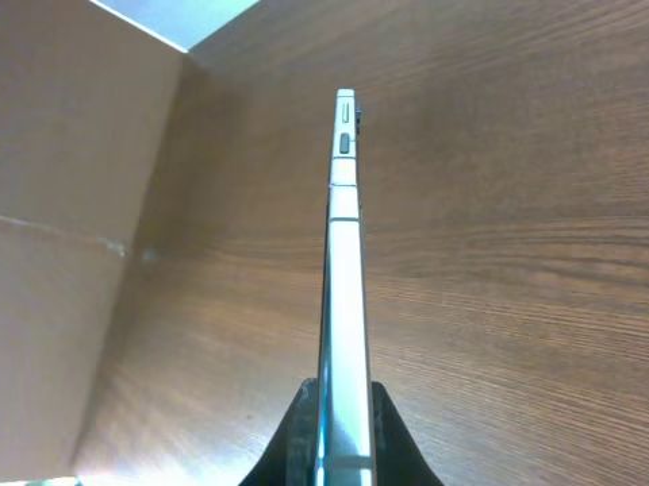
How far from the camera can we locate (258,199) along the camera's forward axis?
0.55 metres

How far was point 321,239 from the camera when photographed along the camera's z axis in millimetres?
435

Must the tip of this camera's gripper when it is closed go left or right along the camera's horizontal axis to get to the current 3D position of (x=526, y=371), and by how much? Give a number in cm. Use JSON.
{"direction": "right", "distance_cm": 11.7}

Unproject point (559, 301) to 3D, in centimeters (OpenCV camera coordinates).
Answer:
(14.1, 3.5, 25.4)

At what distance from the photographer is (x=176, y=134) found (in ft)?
2.73

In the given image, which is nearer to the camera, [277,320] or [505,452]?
[505,452]

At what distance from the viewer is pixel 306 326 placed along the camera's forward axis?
41.7 cm

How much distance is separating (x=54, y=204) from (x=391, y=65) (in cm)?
63.3

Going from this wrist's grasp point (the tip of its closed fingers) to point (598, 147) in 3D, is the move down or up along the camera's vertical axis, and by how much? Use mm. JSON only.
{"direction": "up", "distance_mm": 94}

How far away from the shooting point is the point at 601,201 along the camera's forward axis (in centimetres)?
25.0

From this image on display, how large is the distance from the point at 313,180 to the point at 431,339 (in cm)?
22.8

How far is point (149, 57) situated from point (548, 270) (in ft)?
2.79

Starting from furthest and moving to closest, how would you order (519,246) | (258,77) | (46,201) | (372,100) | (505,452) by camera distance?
(46,201), (258,77), (372,100), (519,246), (505,452)

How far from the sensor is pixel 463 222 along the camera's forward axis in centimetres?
31.9

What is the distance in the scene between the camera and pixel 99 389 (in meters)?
0.78

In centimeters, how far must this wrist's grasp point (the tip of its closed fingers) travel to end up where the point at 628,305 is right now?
20.6

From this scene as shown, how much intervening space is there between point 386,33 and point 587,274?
0.32 metres

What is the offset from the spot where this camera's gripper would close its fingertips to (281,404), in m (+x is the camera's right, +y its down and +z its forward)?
(-0.045, 0.117, 0.320)

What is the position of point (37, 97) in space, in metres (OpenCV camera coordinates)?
(-0.474, -0.241, 0.750)

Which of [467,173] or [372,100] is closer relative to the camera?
[467,173]

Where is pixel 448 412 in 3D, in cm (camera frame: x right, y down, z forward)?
(8.3, 11.4, 28.9)

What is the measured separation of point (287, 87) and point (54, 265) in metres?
0.52

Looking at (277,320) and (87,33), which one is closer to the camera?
(277,320)

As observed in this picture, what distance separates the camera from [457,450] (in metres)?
0.28

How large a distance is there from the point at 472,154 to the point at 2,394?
0.80 metres

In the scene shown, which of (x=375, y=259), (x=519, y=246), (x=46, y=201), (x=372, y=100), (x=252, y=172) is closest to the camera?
(x=519, y=246)

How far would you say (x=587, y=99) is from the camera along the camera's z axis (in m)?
0.27
